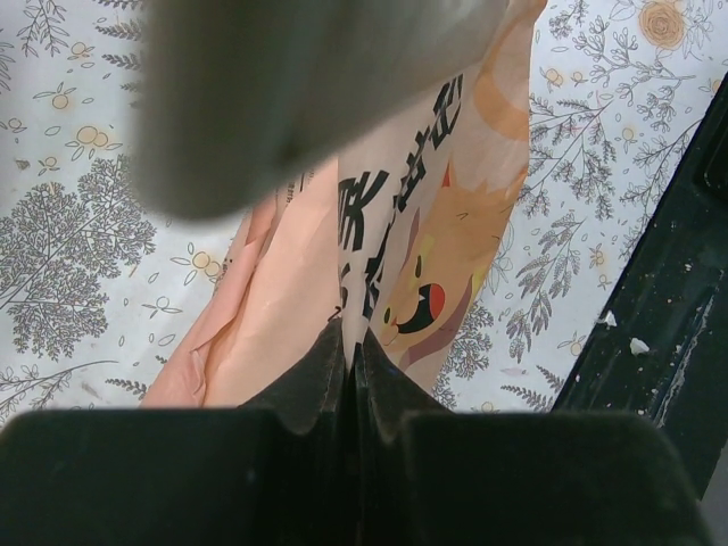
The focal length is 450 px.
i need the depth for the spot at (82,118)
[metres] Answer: 0.252 m
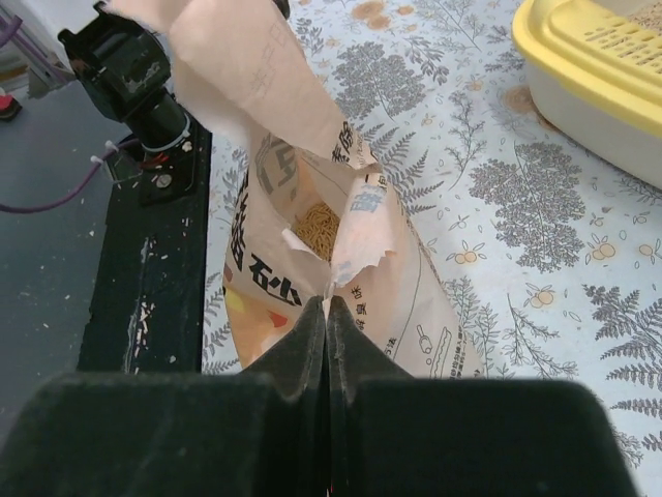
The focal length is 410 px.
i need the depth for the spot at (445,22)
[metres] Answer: 0.494 m
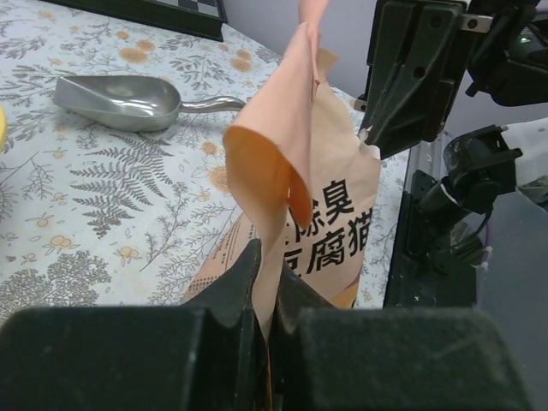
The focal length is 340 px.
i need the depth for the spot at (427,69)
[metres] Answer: 0.234 m
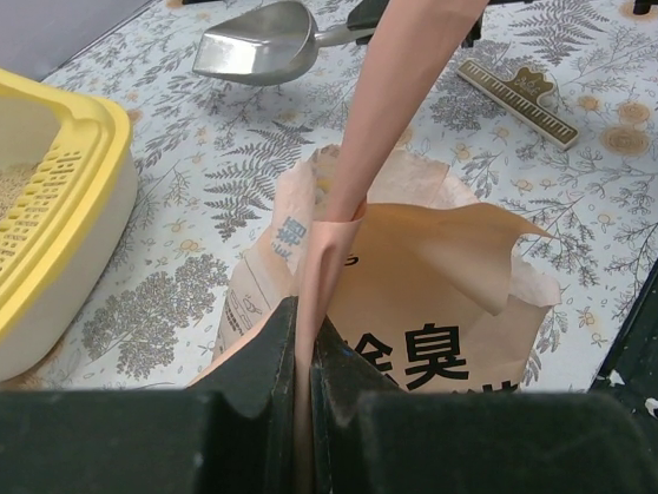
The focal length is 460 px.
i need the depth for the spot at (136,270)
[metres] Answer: 0.404 m
